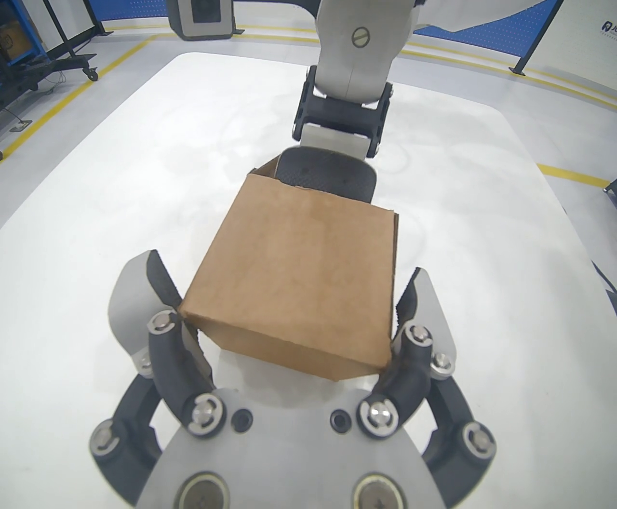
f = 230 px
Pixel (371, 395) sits 0.06 m from the camera.
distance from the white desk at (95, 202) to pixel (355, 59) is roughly 0.24 m
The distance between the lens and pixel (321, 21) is 0.10 m.
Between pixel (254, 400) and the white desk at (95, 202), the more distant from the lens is the white desk at (95, 202).
